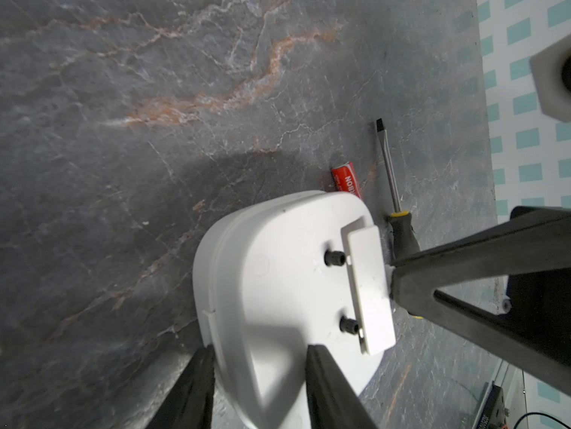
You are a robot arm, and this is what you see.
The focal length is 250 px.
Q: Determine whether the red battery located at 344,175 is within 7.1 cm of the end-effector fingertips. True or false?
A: false
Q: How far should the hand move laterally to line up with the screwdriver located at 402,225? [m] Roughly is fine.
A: right 0.12 m
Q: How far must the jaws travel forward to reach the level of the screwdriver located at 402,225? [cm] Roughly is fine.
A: around 12 cm
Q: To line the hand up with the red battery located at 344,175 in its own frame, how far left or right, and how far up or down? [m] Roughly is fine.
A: right 0.06 m, then up 0.04 m
